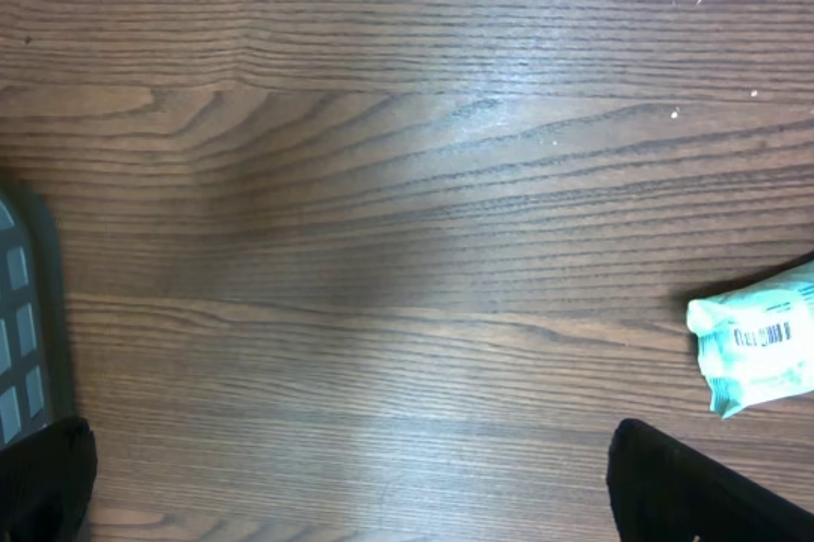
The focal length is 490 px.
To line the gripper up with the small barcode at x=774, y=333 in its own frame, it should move 23.3 cm to the right and 7.3 cm down.
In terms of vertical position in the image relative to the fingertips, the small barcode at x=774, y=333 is further up.
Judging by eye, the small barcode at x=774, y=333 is 26.3 cm from the camera.
